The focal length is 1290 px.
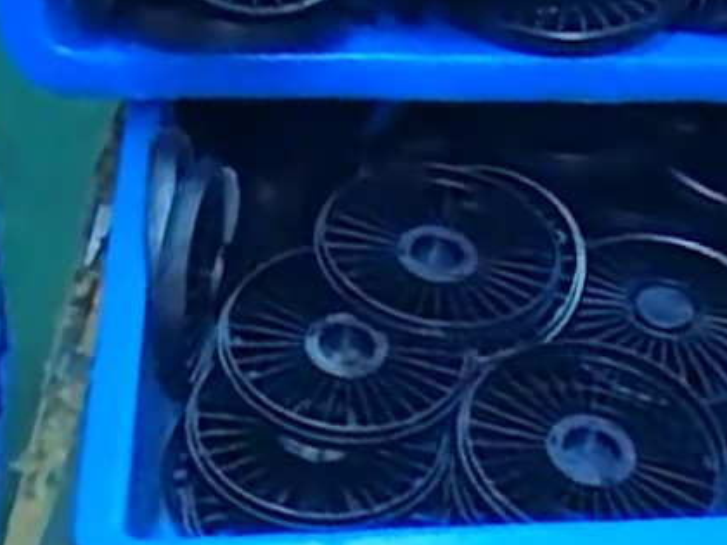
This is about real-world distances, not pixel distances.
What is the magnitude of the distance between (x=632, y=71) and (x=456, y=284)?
10.8 cm

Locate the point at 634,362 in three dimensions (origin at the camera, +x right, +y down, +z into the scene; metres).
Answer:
(0.096, 0.032, 0.459)

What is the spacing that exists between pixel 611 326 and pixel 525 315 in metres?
0.04

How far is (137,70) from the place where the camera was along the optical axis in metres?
0.48

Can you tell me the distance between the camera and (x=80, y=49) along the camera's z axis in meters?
0.48

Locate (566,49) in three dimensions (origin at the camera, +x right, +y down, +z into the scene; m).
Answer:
(0.075, -0.083, 0.476)

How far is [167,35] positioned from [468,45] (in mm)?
112

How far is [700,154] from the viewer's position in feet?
1.80

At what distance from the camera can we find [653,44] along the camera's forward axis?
1.581ft

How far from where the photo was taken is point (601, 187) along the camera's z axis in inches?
20.10

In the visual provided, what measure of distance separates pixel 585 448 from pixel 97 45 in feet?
0.76

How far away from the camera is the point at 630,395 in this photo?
45.4 cm

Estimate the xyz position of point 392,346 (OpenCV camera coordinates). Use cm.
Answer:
(1.0, 2.6, 45.7)

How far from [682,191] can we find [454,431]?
161 mm

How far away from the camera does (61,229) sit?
1.61m

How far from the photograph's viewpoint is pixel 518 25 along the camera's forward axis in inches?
18.88

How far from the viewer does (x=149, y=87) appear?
481 millimetres

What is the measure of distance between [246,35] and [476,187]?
0.11 meters
